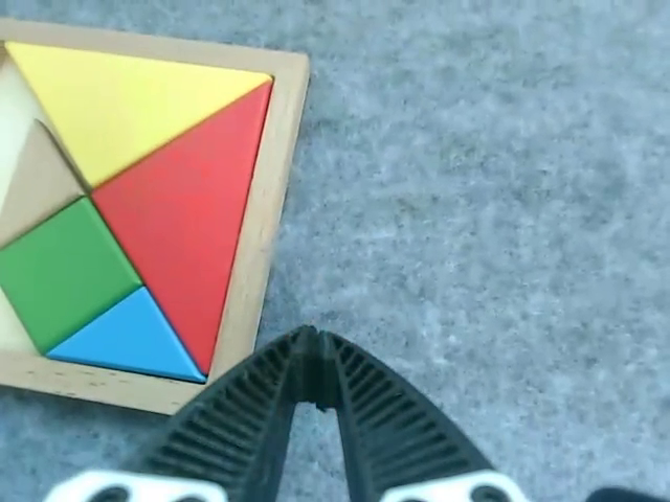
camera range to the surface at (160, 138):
150mm
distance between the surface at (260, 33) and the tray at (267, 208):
70mm
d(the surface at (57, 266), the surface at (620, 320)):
168mm
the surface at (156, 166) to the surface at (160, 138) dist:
10mm
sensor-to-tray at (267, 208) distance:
145mm
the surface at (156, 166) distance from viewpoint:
148mm
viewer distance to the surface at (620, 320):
141mm
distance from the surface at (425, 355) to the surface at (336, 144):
74mm
